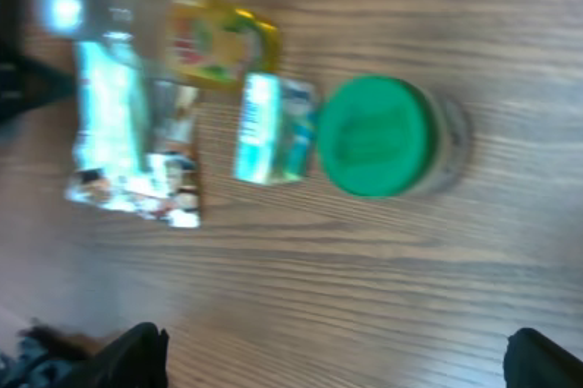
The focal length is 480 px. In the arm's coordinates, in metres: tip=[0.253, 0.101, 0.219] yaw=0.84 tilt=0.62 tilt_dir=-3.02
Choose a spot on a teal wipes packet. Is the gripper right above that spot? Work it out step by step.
Teal wipes packet: at (280, 98)
Spot straight below the gripper: (525, 222)
Offset right in the picture ≈ -0.154 m
Offset up in the picture ≈ 0.080 m
Picture right, in the arm's axes = (cos(yaw), sin(yaw)) = (cos(0.84), sin(0.84)) = (0.667, 0.745)
Picture up, in the arm's axes = (-sin(yaw), cos(yaw)) = (-0.745, 0.667)
Move = offset right * picture right + offset up * picture up = -0.154 * (0.667, 0.745) + 0.080 * (-0.745, 0.667) = (-0.162, -0.061) m
New position = tip + move = (0.253, 0.101) + (-0.162, -0.061) = (0.091, 0.040) m
Distance to move = sqrt((-0.162)^2 + (-0.061)^2) = 0.173 m
Lined up (within 0.02 m)? 0.173 >= 0.02, so no
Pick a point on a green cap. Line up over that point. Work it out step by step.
Green cap: at (377, 136)
Spot straight below the gripper: (525, 222)
Offset right in the picture ≈ -0.062 m
Offset up in the picture ≈ 0.050 m
Picture right, in the arm's axes = (cos(yaw), sin(yaw)) = (cos(0.84), sin(0.84)) = (0.667, 0.745)
Picture up, in the arm's axes = (-sin(yaw), cos(yaw)) = (-0.745, 0.667)
Move = offset right * picture right + offset up * picture up = -0.062 * (0.667, 0.745) + 0.050 * (-0.745, 0.667) = (-0.079, -0.013) m
New position = tip + move = (0.253, 0.101) + (-0.079, -0.013) = (0.174, 0.088) m
Distance to move = sqrt((-0.079)^2 + (-0.013)^2) = 0.080 m
Lined up before moving (within 0.02 m)? 0.080 >= 0.02, so no
